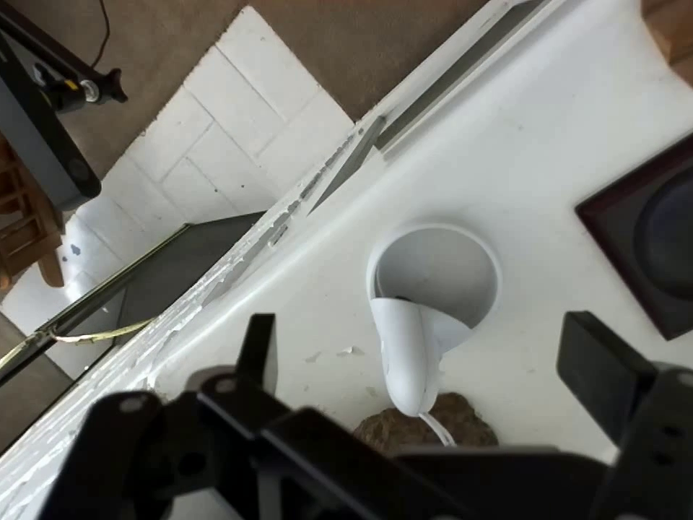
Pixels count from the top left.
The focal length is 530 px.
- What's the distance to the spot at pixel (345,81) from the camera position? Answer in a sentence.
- I'd say 60.5 inches.
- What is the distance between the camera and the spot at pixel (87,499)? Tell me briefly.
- Looks like 3.2 inches.
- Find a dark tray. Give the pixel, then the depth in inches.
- (614,238), 13.5 inches
